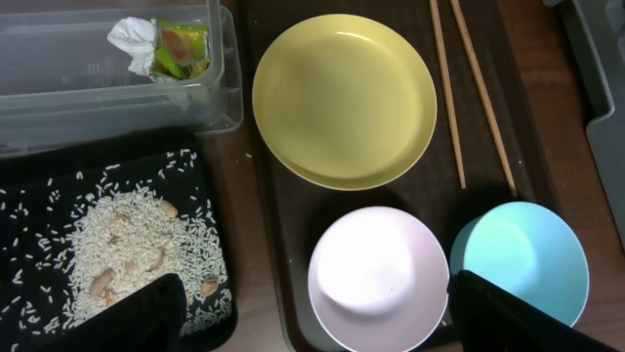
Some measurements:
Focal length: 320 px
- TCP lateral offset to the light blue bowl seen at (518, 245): 0.206 metres right
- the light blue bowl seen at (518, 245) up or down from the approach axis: down
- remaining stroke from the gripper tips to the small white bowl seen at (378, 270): 0.156 metres
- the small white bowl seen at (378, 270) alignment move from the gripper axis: 0.059 metres right, 0.136 metres down
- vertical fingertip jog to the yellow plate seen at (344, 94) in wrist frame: 0.004 metres up
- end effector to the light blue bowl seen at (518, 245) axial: 0.186 metres
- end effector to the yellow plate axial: 0.262 metres
